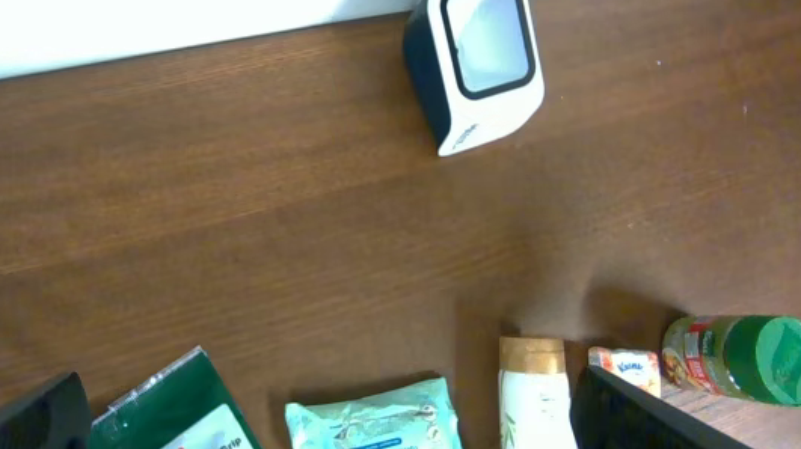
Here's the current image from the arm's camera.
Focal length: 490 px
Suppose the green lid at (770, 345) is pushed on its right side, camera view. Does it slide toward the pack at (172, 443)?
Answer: yes
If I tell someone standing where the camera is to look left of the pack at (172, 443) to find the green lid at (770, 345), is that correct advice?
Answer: no
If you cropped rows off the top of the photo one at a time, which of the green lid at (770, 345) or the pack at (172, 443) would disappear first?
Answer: the green lid
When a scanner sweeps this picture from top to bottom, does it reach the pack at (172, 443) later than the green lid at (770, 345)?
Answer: yes
